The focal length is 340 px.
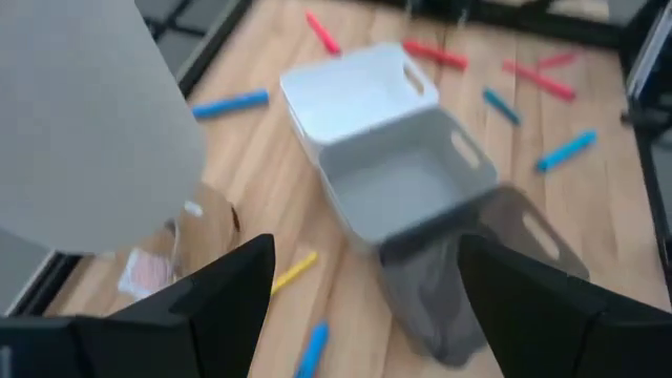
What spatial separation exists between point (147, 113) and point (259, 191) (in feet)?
0.895

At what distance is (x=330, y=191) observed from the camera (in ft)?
1.335

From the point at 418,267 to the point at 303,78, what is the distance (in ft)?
1.006

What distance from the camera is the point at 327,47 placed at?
628 mm

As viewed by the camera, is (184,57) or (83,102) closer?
(83,102)

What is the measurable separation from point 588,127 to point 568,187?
0.138 metres

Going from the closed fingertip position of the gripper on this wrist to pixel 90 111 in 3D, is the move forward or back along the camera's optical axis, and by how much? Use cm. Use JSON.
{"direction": "forward", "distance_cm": 6.5}

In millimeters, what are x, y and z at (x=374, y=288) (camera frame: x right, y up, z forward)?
(43, -117, 416)

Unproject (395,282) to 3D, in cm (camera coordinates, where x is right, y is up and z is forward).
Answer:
(6.9, -11.1, 41.8)

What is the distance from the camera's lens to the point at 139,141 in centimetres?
21.0

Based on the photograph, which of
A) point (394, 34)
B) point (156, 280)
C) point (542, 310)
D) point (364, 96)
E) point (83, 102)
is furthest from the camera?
point (394, 34)

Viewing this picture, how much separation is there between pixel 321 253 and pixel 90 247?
0.825ft

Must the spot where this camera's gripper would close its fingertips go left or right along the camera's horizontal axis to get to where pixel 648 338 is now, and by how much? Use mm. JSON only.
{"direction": "right", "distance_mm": 35}

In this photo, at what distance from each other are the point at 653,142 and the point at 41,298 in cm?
88.6

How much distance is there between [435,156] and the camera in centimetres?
51.0

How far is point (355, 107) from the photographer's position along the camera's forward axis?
1.817ft

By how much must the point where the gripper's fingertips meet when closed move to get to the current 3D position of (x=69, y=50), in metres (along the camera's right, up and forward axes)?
(-0.132, 0.083, 0.042)

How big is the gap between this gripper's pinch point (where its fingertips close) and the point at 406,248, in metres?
0.320

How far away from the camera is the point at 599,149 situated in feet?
1.763

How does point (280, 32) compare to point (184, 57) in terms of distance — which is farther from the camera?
point (280, 32)

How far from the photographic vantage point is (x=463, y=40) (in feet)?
2.150

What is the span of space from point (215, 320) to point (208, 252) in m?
0.357

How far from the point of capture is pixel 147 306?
0.202 feet

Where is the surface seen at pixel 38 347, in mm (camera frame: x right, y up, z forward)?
(-32, -16, 35)

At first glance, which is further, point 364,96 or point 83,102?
point 364,96

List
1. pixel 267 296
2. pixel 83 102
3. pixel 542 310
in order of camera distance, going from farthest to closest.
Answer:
pixel 83 102
pixel 267 296
pixel 542 310

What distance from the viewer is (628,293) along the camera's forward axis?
42.7 centimetres
